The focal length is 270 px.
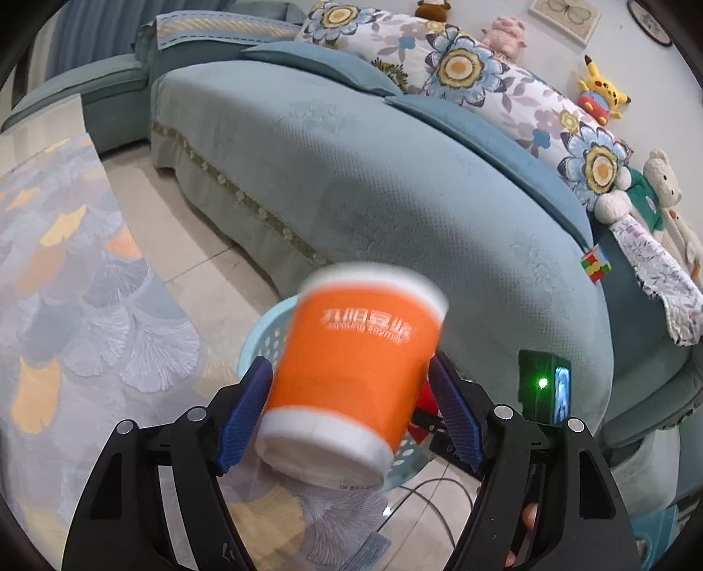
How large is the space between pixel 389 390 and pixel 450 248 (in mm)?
292

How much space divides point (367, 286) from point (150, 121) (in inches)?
44.73

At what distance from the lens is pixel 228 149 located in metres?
0.483

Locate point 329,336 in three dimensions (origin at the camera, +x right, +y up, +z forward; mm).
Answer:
(-9, -18, 105)

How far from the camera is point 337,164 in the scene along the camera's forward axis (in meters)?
0.372

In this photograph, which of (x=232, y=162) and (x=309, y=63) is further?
(x=309, y=63)

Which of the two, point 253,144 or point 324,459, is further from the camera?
point 253,144

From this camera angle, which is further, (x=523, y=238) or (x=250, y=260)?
(x=250, y=260)

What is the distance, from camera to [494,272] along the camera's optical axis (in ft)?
1.073

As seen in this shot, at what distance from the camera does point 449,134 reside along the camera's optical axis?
56.3cm

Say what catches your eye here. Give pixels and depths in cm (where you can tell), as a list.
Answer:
- orange paper cup [356,374]: 9.6 cm
- teal sofa [374,176]: 35.7 cm
- tiled floor [198,281]: 58.3 cm
- colour cube [596,264]
- pale blue perforated basket [264,334]: 30.5 cm
- patterned rug [79,286]

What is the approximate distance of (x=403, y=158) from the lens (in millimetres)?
380

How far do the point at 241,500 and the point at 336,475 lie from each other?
1.83 inches

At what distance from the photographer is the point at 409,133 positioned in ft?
1.516

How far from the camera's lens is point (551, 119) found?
1.708 feet

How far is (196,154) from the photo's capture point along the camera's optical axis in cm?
56.0

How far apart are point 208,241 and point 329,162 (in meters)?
0.464

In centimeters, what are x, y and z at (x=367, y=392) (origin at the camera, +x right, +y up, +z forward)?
(0.6, -3.7, 9.4)
